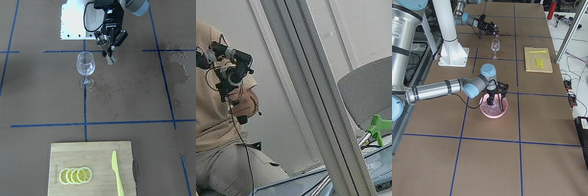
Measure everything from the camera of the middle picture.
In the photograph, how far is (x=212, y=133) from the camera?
176.5 centimetres

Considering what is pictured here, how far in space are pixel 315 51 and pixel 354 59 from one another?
2.079 meters

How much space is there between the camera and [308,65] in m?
0.686

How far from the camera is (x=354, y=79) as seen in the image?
7.418ft

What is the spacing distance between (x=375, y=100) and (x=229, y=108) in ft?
3.284

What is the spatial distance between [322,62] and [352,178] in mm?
192

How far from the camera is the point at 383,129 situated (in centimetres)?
134.0

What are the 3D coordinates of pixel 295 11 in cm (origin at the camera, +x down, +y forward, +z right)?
(-12.5, 67.5, 0.4)

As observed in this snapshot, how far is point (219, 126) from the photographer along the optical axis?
1.787 metres

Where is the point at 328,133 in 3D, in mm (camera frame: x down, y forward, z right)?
(55, 702, 53)

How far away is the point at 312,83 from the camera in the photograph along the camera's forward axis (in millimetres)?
691

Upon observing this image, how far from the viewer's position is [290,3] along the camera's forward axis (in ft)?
2.210

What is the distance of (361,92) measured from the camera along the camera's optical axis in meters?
2.268

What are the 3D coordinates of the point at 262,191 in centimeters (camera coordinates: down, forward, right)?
(27.9, 134.4, -9.3)

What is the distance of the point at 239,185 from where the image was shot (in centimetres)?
161.7

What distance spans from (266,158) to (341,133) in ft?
3.287
